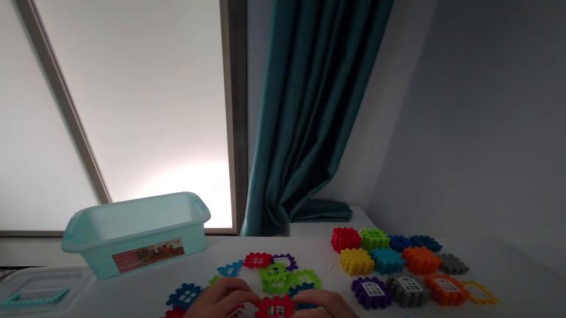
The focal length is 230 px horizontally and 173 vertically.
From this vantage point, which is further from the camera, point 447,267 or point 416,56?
point 416,56

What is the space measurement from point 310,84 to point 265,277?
0.786 metres

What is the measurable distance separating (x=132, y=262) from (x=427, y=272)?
0.576 m

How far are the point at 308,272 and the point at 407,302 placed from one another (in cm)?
17.3

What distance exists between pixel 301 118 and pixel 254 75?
29.8 cm

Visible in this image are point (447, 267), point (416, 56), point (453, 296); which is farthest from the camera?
point (416, 56)

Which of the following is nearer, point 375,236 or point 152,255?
point 152,255

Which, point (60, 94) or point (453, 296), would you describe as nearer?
point (453, 296)

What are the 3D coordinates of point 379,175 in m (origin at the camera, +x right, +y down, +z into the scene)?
(0.473, 0.112, 1.158)

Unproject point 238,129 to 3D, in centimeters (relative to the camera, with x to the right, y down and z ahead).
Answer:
(-20.7, -17.8, 105.4)

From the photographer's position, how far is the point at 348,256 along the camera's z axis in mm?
437

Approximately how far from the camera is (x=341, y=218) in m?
1.069

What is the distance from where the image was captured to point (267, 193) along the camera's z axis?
1.040m

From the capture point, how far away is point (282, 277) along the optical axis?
1.340 feet

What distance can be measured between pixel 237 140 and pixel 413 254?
0.870 metres

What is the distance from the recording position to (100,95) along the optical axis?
1.106 m

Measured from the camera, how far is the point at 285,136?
0.909 m

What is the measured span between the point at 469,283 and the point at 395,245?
145 mm

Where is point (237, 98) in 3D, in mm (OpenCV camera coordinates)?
(-194, -334, 983)

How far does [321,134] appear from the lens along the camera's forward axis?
0.887 metres

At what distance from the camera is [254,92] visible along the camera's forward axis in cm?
96.3

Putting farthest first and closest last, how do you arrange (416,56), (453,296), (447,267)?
(416,56), (447,267), (453,296)

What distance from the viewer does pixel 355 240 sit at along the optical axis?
0.485 meters
